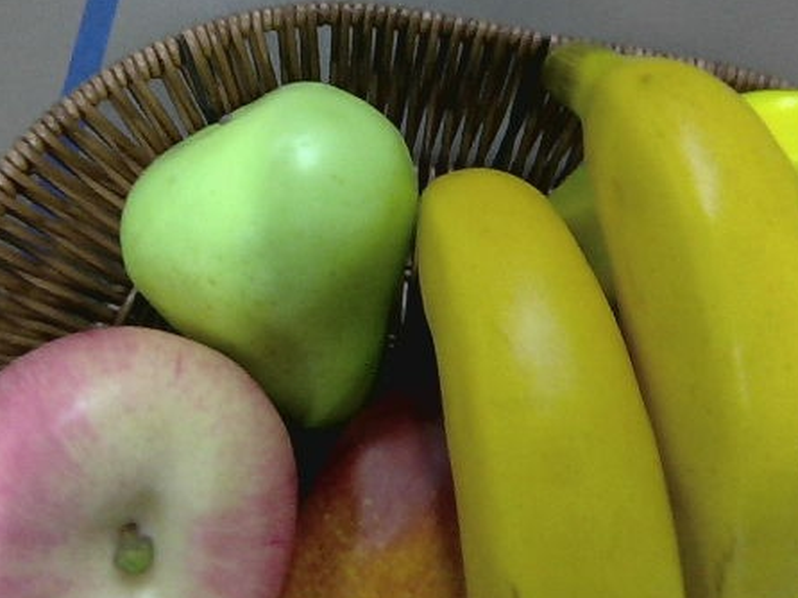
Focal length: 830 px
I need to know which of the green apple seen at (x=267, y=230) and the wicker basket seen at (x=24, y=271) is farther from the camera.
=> the wicker basket
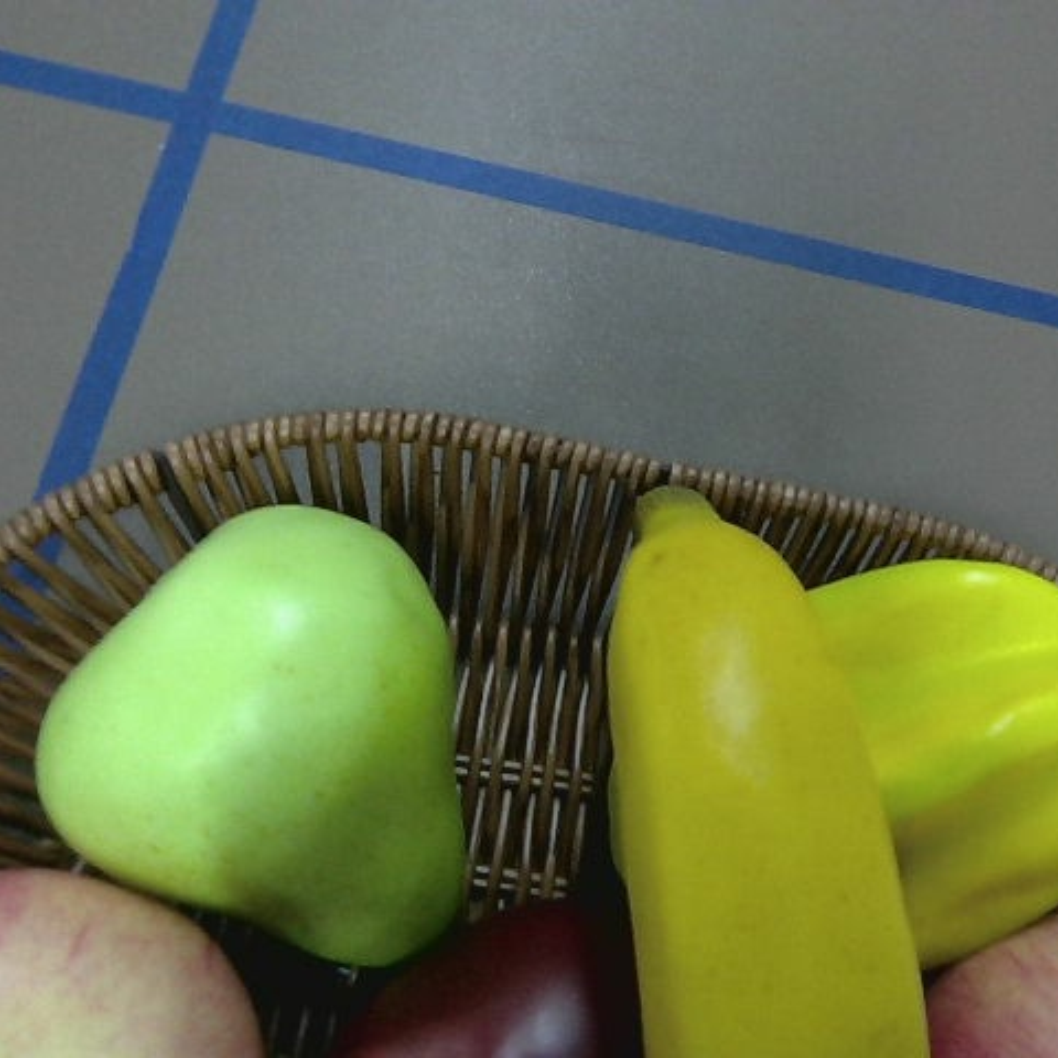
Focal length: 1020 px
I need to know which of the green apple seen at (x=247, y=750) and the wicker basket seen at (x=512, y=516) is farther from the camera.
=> the wicker basket
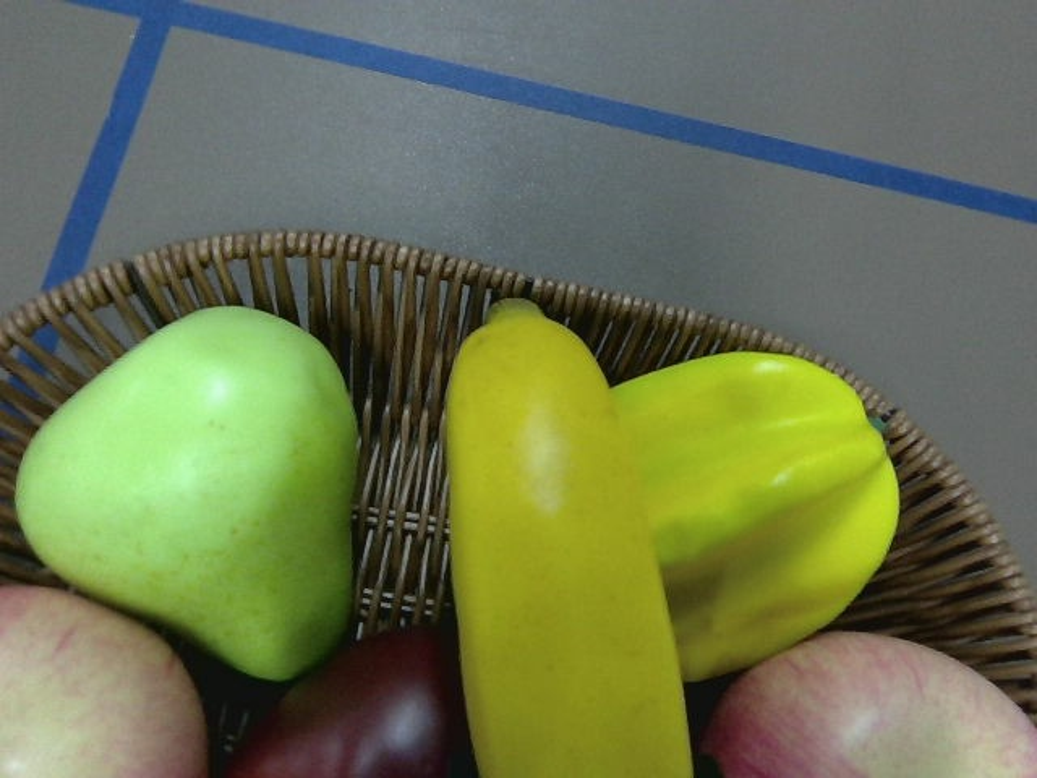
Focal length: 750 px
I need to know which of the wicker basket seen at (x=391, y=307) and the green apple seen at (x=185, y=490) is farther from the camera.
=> the wicker basket
